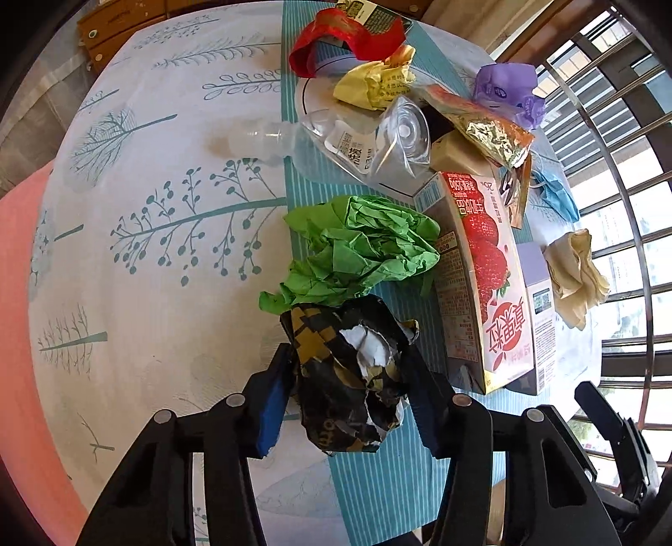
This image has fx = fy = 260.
- Tell which is farther away: the crumpled green paper near 357,252 or the spot at 505,111.
[1] the crumpled green paper near 357,252
[2] the spot at 505,111
- [2] the spot at 505,111
- How far is the crumpled green paper near 357,252 away from the spot at 505,111?
[1] 0.971 meters
[2] 0.505 meters
[3] 0.137 meters
[4] 0.263 meters
- [4] 0.263 meters
- Estimate the real-world distance between the spot at 219,387 and the spot at 442,330.
[1] 0.612 meters
[2] 0.294 meters
[3] 0.141 meters
- [3] 0.141 meters
- What distance separates the spot at 542,284 from the camera?
[1] 0.147 meters
[2] 0.246 meters
- [1] 0.147 meters
- Depth ordering question: the spot at 358,280 in front of the spot at 355,483 relative to the camera?
[1] No
[2] Yes
- [2] Yes
- Which is closer to the camera if you compare the spot at 219,387 and the spot at 442,330?
[1] the spot at 219,387
[2] the spot at 442,330
- [1] the spot at 219,387
- Need depth of the spot at 288,455 from the camera.
[1] 0.129 meters
[2] 0.077 meters
- [1] 0.129 meters
